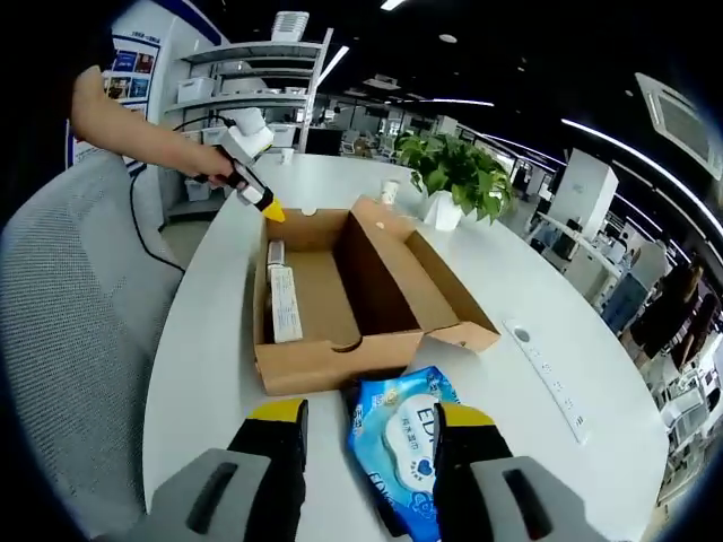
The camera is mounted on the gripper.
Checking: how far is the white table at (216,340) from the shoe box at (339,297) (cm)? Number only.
19.1
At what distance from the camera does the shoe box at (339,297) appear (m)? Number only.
0.362
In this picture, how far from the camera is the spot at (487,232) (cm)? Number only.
84.5
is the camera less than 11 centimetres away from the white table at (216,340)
No
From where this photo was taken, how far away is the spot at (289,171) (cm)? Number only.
92.8
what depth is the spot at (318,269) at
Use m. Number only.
0.405
